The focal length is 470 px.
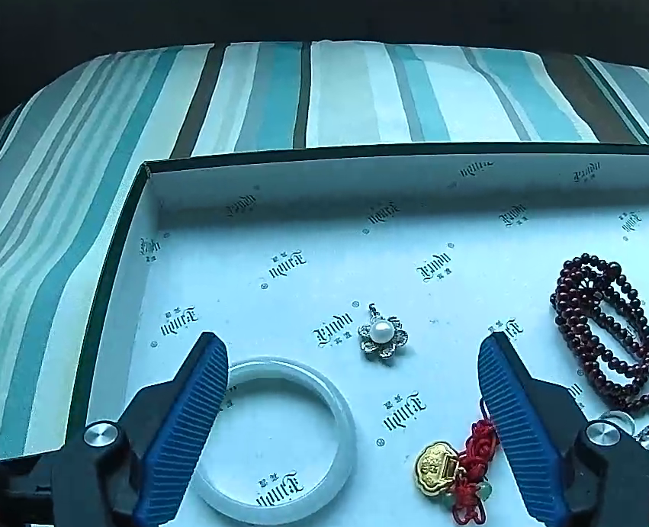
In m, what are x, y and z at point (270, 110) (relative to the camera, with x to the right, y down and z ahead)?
(-0.041, -0.113, 0.336)

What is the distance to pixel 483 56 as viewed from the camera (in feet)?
1.257

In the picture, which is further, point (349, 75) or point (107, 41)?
point (107, 41)

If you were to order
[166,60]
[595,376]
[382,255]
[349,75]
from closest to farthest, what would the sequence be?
[595,376]
[382,255]
[349,75]
[166,60]

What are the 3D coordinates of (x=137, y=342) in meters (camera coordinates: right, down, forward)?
(-0.088, 0.038, 0.207)

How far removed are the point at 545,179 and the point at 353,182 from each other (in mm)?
111

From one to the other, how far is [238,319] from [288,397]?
0.149ft

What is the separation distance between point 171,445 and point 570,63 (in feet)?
1.526

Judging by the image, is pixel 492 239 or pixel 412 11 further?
pixel 412 11

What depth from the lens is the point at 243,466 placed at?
0.567ft

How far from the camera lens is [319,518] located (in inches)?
6.29

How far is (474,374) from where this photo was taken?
0.192 m

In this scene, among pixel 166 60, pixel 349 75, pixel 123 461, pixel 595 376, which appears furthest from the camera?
pixel 166 60

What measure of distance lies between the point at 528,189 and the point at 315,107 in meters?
0.163

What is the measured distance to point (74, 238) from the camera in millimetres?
265

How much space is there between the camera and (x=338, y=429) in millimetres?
173

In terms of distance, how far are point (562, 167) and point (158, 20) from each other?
0.595 m

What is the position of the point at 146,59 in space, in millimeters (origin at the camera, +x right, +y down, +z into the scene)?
(-179, -197, 407)

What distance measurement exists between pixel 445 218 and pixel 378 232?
1.48 inches

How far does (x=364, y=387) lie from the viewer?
19.2 centimetres

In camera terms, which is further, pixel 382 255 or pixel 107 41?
pixel 107 41

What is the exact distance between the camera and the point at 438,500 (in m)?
0.161

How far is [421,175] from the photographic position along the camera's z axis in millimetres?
242
